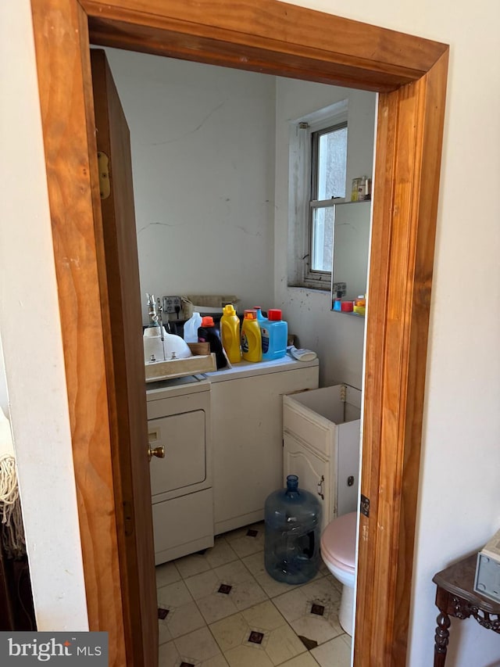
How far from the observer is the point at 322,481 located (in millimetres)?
2084

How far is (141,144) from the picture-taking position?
234 cm

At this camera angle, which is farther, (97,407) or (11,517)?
(11,517)

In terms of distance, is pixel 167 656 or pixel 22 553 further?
pixel 167 656

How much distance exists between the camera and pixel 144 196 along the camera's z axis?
2391 mm

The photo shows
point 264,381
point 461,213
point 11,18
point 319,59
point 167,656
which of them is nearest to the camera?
point 11,18

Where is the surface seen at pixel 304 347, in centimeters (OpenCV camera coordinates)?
(31, 8, 265)

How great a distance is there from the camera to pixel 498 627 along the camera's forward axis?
1.17 m

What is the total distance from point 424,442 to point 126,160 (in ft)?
3.57

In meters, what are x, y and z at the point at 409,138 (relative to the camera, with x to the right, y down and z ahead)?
(0.35, -0.42, 1.01)

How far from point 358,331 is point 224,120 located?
1355mm

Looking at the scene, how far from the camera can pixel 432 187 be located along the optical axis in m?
1.03

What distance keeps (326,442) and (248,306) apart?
1.05m

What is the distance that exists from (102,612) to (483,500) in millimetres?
1075

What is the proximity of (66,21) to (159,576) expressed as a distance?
2.16m

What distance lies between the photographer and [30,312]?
75cm

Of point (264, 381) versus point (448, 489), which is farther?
point (264, 381)

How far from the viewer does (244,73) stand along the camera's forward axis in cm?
249

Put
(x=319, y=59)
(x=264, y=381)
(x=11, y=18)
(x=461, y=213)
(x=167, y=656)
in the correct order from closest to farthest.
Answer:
(x=11, y=18) → (x=319, y=59) → (x=461, y=213) → (x=167, y=656) → (x=264, y=381)

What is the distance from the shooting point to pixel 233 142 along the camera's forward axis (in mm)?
2551

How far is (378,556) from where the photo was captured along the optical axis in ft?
3.99

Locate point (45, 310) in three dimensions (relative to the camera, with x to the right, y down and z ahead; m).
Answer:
(-0.33, -0.04, 0.75)

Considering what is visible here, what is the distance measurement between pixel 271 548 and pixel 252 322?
1.09 metres
